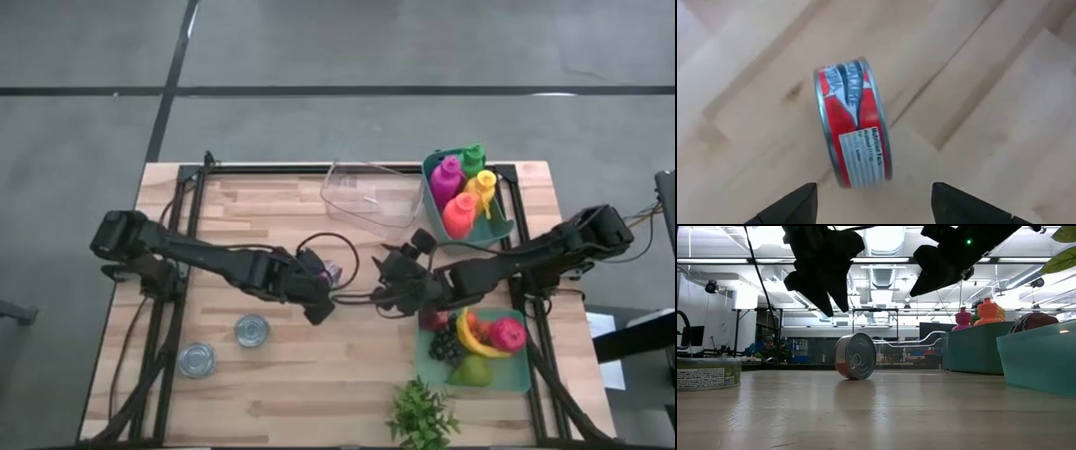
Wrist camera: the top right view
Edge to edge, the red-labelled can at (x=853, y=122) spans 3.4 cm.
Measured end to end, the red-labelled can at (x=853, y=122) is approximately 7.4 cm.
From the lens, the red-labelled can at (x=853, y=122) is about 14.4 cm away.
